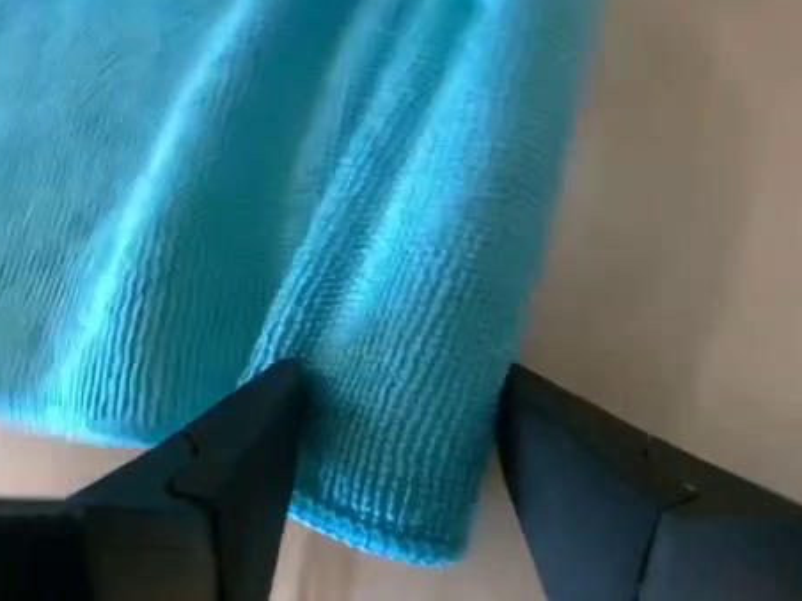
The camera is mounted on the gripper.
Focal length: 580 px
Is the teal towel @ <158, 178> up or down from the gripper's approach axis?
up
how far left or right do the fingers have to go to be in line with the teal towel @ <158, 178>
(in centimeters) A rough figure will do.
left: 5
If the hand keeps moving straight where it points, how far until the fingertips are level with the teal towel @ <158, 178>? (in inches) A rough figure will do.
1
